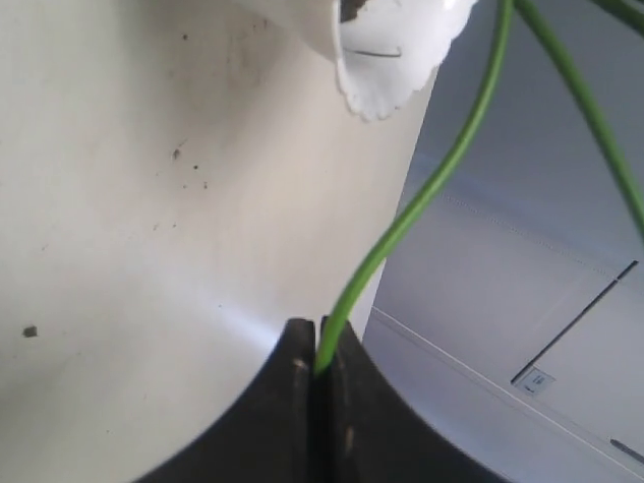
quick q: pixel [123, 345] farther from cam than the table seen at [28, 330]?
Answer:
Yes.
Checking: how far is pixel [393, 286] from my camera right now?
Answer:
140.8cm.
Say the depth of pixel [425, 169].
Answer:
105.5cm.
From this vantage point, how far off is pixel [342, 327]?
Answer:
11.0cm.
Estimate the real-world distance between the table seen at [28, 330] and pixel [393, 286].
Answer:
125.6cm.
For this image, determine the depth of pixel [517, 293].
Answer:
118.7cm.
